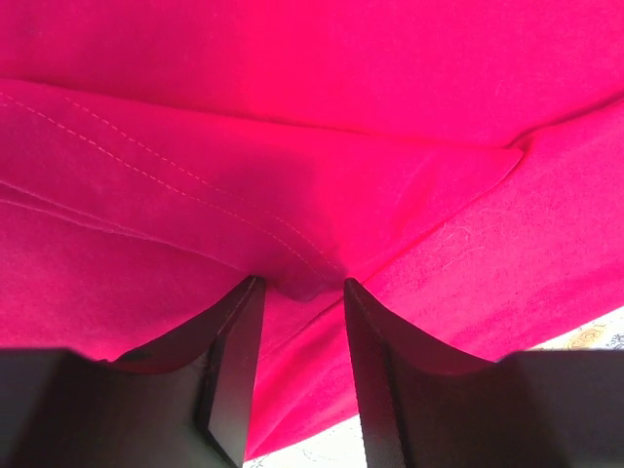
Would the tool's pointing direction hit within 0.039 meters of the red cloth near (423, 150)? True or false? false
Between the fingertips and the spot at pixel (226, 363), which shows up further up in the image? the fingertips
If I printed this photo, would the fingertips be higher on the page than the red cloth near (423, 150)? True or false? false
